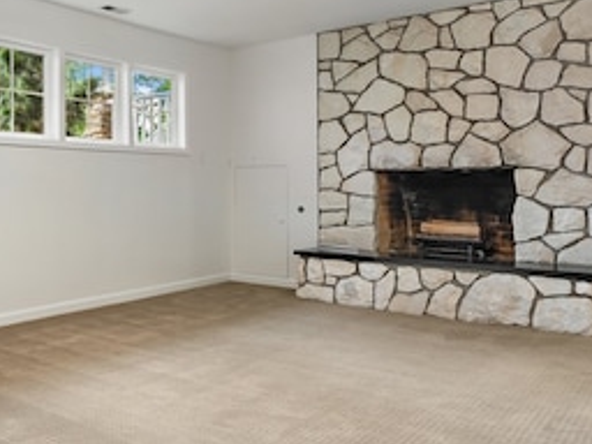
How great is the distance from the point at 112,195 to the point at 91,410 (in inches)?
123

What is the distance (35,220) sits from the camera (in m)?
5.13

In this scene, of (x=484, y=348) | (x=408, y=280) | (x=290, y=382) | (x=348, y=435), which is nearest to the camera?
(x=348, y=435)

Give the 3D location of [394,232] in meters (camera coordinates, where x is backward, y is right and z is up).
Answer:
(-7.13, 0.90, -0.08)

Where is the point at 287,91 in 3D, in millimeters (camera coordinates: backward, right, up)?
(-7374, -137, 1482)

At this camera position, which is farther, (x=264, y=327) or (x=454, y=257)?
(x=454, y=257)

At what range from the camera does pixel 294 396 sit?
3.67 meters

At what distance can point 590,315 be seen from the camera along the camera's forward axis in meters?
5.64

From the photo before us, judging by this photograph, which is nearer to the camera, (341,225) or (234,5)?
(234,5)

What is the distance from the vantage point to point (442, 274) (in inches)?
239

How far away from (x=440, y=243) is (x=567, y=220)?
3.71 ft

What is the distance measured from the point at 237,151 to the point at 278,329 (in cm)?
301

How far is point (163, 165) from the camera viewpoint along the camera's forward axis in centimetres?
667

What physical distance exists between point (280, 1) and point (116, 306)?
3.18m

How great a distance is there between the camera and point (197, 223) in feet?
23.7

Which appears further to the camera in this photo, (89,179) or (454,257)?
(454,257)

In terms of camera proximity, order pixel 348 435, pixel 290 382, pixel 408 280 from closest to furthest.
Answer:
pixel 348 435 < pixel 290 382 < pixel 408 280

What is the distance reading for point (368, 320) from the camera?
5806 mm

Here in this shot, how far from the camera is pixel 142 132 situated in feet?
21.5

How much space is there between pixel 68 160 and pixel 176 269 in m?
1.97

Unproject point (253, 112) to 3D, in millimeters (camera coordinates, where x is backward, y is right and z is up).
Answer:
(-7608, -538, 1298)

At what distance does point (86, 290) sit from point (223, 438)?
3176mm

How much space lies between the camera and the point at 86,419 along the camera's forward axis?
3.06 meters
